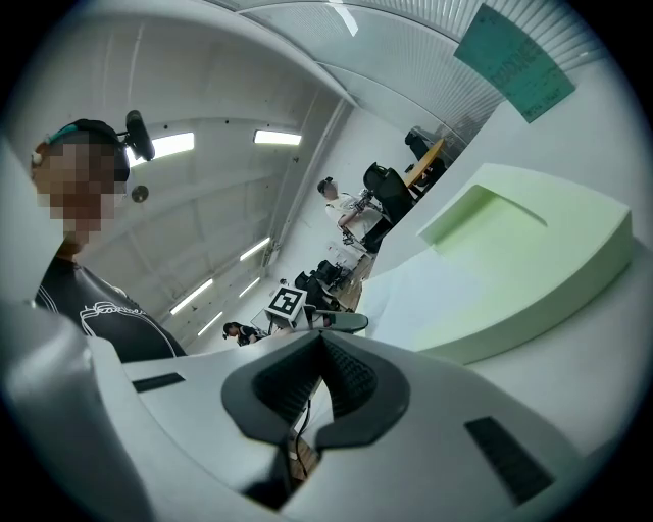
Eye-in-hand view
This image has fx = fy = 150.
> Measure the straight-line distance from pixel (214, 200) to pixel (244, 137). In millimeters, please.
1554 millimeters
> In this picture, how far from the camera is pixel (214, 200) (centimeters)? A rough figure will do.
301 centimeters
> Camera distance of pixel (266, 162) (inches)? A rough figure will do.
140 inches
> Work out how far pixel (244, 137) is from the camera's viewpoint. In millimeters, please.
2523 millimeters
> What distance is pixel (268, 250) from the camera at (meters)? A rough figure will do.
6.04 meters
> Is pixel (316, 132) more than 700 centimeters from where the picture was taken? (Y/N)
N
